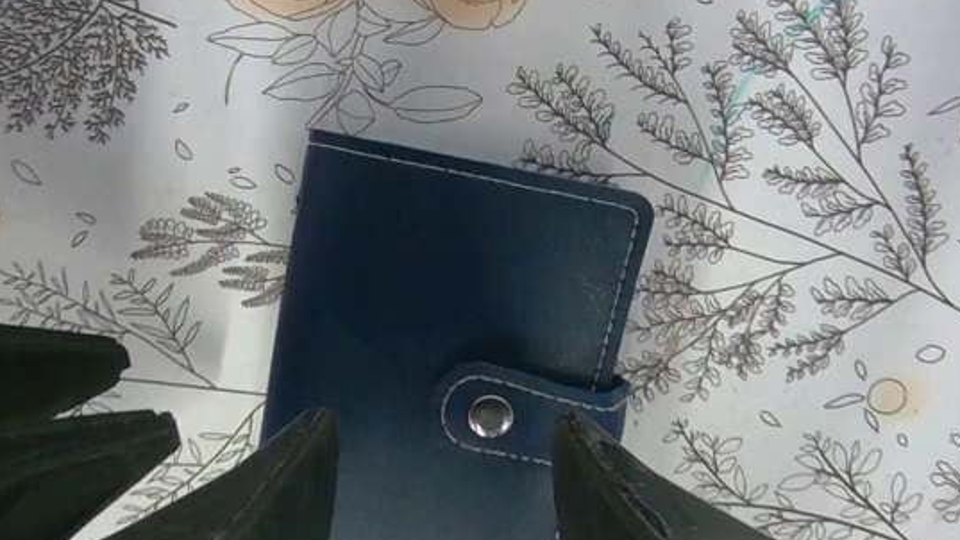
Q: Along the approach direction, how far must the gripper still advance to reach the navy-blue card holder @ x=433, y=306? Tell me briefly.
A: 0.029 m from the fingertips.
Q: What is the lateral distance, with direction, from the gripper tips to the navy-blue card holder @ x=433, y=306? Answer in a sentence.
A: It's 0.002 m to the left.
